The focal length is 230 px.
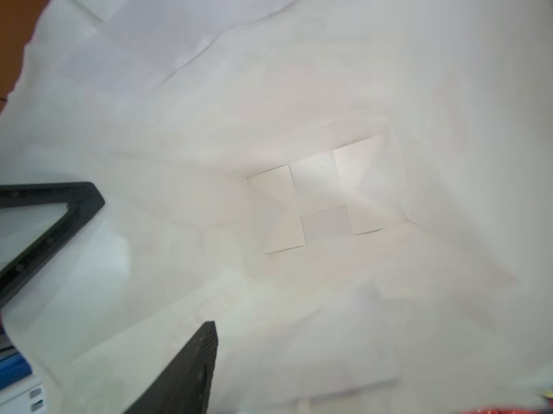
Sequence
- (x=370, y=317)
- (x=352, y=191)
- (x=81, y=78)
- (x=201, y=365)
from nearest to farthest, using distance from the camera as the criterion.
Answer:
(x=201, y=365), (x=81, y=78), (x=370, y=317), (x=352, y=191)

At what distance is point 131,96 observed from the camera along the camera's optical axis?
11.6 centimetres

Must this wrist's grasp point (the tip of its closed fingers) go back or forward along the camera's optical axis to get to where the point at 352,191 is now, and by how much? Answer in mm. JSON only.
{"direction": "forward", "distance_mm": 209}

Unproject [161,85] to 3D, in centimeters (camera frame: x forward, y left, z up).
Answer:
(11.7, 5.7, 5.7)

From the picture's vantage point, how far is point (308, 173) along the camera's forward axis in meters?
0.320

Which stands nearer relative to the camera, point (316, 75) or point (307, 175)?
point (316, 75)

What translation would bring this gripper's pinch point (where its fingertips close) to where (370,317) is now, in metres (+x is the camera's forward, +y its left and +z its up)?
(0.027, -0.046, -0.007)

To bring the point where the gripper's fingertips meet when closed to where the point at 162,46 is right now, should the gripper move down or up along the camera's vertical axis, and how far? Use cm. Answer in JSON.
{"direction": "up", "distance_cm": 11.4}

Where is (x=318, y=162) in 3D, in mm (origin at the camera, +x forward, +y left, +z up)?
(315, -57, 58)

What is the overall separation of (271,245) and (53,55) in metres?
0.264

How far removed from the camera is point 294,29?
0.104m

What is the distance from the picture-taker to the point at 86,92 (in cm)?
10.4

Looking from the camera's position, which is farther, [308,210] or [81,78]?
[308,210]

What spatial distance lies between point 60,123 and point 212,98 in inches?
2.71

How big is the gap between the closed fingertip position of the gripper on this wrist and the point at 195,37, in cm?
12.4

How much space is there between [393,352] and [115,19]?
0.177 metres

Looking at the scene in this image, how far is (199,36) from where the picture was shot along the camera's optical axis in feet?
0.334

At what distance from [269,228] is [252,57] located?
0.229 metres

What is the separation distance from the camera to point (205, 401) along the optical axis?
0.084m

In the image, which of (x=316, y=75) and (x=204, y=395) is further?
(x=316, y=75)

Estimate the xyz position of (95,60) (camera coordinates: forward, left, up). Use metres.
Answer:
(0.098, 0.074, 0.057)

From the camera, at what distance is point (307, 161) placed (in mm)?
318

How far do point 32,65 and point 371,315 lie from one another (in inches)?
7.02

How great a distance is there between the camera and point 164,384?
66mm

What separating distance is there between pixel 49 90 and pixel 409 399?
157 mm

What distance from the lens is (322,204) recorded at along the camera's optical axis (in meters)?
0.318

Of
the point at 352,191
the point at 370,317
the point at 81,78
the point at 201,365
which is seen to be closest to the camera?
the point at 201,365
